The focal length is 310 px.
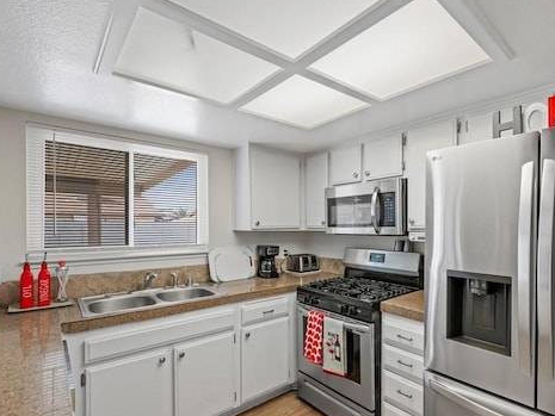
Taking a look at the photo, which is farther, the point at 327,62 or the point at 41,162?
the point at 41,162

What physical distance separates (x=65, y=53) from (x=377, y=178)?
2.03 metres

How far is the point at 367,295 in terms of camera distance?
2.14 meters

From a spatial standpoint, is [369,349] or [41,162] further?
[41,162]

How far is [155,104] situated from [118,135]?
0.79 meters

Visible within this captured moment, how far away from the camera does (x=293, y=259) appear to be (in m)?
3.22

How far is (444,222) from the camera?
4.64 ft

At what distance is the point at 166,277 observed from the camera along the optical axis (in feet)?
8.99

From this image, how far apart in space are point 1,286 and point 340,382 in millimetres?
2296

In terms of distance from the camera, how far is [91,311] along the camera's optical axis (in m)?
2.24

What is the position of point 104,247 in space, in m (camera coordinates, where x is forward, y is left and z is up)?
(2.55, 1.29, -0.31)

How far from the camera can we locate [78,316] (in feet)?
6.31

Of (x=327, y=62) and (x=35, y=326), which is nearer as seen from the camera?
(x=327, y=62)

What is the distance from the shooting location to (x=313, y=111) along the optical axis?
213 centimetres

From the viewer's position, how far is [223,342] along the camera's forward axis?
2.28 metres

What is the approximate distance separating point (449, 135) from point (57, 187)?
2.74 metres

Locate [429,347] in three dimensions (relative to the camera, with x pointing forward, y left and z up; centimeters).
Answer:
(146, -76, -70)

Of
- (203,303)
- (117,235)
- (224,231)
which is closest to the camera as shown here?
(203,303)

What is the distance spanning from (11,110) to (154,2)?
1734 millimetres

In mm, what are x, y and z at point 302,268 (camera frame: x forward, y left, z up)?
(3171, -276, -627)

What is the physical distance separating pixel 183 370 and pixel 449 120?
2425mm

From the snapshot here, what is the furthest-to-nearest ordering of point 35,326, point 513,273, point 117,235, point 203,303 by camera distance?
1. point 117,235
2. point 203,303
3. point 35,326
4. point 513,273

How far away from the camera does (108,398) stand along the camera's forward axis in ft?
6.18
